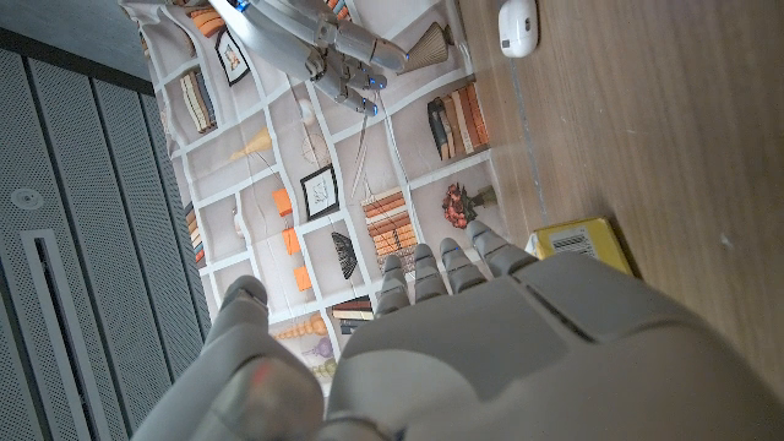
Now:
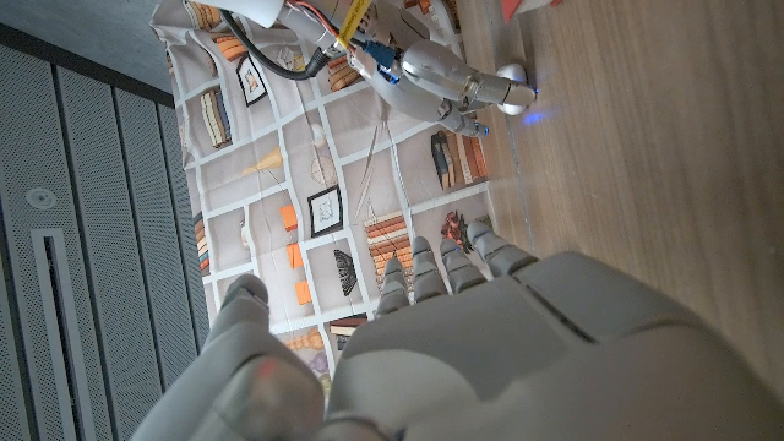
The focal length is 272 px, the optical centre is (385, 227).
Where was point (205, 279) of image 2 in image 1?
[201, 271]
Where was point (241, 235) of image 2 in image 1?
[235, 224]
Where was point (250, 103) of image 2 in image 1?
[233, 82]
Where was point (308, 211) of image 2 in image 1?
[301, 194]
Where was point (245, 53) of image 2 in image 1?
[223, 26]
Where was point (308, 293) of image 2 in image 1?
[307, 278]
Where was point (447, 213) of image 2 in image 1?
[448, 186]
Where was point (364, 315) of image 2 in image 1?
[366, 298]
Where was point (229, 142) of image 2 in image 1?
[214, 126]
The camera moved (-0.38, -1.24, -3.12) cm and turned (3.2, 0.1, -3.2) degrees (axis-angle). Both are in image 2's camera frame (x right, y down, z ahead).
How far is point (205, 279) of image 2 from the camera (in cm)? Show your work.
Same point in image 1: (201, 271)
Lens distortion: small
Without the rotation = (201, 271) rotated by (-3.2, -0.1, 3.2) degrees = (196, 276)
Disparity in x = 196 - 205 = -9 px, too small to triangulate
Depth ~ 81.6 cm
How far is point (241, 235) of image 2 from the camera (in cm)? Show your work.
Same point in image 1: (235, 224)
Lens distortion: small
Without the rotation = (235, 224) rotated by (-3.2, -0.1, 3.2) degrees = (234, 231)
Disparity in x = 234 - 241 = -7 px, too small to triangulate
Depth ~ 78.4 cm
